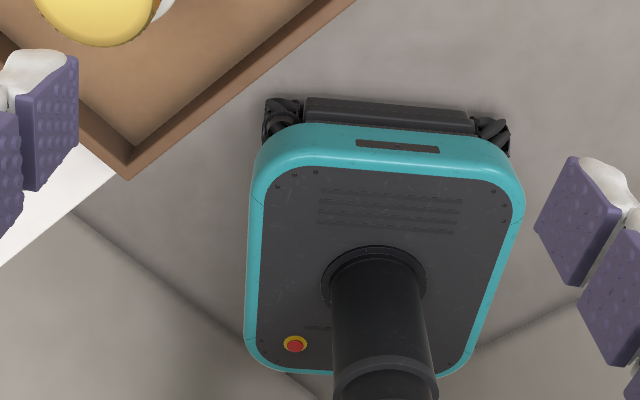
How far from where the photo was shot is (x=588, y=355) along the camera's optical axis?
1383mm

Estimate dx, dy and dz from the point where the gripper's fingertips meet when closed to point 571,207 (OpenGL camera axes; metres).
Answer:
(0.058, -0.014, 0.006)

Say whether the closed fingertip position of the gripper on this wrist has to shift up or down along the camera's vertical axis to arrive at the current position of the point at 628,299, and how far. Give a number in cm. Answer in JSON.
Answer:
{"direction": "down", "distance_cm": 3.2}

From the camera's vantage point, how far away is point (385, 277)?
3.421 feet

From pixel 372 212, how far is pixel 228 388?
657 mm

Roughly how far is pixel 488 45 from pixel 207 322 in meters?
0.913

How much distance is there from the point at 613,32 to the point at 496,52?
0.208 metres

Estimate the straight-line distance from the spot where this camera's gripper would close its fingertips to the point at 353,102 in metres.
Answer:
1.003

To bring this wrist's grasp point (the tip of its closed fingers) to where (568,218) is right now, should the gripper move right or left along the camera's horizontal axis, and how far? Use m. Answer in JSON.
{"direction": "right", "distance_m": 0.057}

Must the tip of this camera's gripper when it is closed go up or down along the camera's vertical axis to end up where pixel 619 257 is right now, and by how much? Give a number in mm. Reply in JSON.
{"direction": "down", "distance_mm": 24}

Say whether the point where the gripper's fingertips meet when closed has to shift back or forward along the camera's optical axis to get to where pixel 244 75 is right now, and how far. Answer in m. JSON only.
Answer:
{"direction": "forward", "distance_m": 0.169}

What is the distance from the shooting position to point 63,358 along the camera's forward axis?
1.120 meters

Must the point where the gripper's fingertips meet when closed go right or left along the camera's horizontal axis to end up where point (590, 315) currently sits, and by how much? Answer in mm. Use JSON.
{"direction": "right", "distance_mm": 56}

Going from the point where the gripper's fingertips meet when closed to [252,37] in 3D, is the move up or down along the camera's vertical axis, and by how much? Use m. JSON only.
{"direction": "up", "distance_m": 0.075}

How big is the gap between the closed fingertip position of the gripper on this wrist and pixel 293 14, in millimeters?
195

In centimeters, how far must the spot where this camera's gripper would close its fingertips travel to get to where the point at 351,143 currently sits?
85.8

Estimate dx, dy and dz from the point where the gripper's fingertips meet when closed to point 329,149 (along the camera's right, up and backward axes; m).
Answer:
(0.014, 0.068, -0.833)

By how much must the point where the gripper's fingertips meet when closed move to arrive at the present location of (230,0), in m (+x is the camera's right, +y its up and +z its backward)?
(-0.048, 0.091, -0.170)

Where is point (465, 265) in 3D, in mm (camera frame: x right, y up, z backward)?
(264, -119, -1112)

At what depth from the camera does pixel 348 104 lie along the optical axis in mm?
1127
